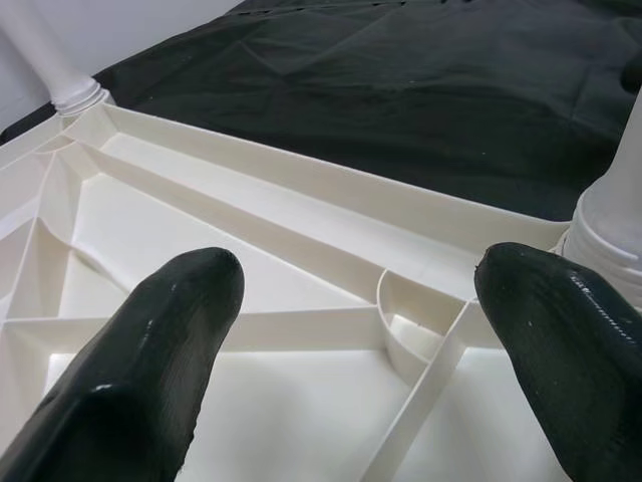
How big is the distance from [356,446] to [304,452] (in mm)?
18

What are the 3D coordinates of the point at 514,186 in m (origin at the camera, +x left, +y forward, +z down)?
(-0.105, 0.225, -0.029)

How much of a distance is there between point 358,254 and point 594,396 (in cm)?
13.7

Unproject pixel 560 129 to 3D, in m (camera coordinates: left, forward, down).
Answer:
(-0.145, 0.248, -0.067)

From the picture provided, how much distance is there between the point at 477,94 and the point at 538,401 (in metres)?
0.264

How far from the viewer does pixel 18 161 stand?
0.325 metres

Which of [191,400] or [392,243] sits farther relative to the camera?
[392,243]

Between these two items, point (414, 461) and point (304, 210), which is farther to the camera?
point (304, 210)

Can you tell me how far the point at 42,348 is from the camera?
0.194 m

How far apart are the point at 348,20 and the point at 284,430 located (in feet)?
1.470

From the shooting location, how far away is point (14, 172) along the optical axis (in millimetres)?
327

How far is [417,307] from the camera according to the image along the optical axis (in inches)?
6.65

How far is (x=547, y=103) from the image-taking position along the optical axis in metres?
0.266

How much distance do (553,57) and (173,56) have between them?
38.6 centimetres

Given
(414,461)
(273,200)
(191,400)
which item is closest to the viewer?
(191,400)

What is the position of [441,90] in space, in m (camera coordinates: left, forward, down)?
(-0.089, 0.307, -0.111)

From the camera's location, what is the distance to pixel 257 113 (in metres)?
0.329

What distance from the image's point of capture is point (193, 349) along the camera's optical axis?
71mm

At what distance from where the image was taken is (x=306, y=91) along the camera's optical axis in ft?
1.159

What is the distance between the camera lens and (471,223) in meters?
0.186

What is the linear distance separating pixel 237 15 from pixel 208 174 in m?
0.381

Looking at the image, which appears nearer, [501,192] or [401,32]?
[501,192]

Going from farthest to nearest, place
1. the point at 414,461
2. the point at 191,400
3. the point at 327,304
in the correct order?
the point at 327,304
the point at 414,461
the point at 191,400
